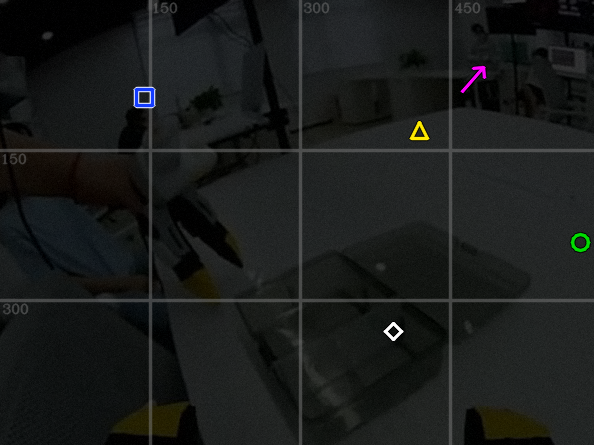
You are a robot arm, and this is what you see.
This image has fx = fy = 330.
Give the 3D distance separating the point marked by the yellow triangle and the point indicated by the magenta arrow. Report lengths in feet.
Around 11.8 ft, point to point.
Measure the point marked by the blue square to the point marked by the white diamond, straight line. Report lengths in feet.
17.4 ft or so.
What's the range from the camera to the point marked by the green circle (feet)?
It's 1.0 ft away.
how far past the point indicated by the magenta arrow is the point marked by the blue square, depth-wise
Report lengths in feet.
Something like 3.6 ft.
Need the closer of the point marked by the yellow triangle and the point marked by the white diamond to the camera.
That would be the point marked by the white diamond.
